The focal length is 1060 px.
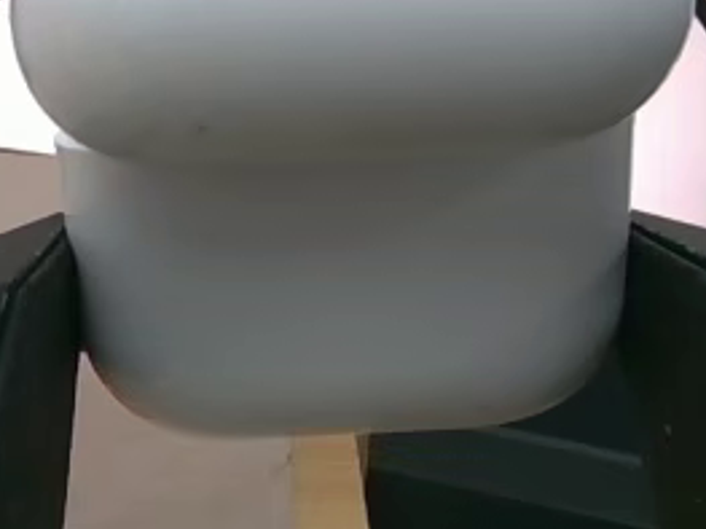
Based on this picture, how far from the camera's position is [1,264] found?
85 mm

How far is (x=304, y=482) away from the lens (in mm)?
361

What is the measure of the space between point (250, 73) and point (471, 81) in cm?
1.6

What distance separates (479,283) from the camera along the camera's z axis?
9.2 centimetres

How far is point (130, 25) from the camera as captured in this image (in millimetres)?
74

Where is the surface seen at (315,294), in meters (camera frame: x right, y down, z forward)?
(-0.003, 0.002, 0.092)

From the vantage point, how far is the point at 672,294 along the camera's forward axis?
0.296 feet

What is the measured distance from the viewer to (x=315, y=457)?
0.37m

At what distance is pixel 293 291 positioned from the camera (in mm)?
91

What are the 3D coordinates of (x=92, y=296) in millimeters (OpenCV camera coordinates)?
(-23, 3, 93)

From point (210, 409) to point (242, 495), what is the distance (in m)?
0.27

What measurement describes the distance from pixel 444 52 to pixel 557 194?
0.061 feet

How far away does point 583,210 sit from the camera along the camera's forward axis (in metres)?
0.09

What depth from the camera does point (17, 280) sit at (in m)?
0.08

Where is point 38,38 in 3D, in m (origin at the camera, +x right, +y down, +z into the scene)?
(-0.024, -0.017, 0.077)

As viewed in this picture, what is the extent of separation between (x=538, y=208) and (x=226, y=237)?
1.02 inches

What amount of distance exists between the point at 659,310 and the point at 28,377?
0.172 feet
